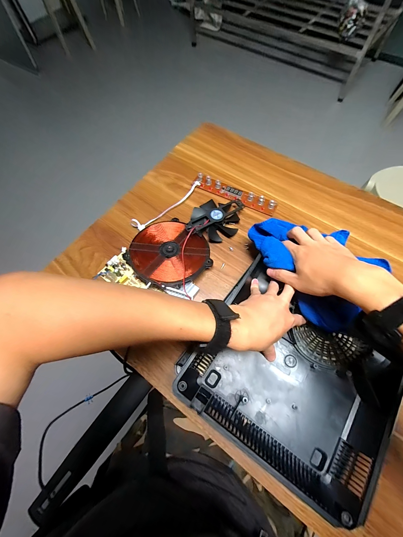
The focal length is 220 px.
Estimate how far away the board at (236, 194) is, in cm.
51.5
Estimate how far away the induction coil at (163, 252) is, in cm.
45.0
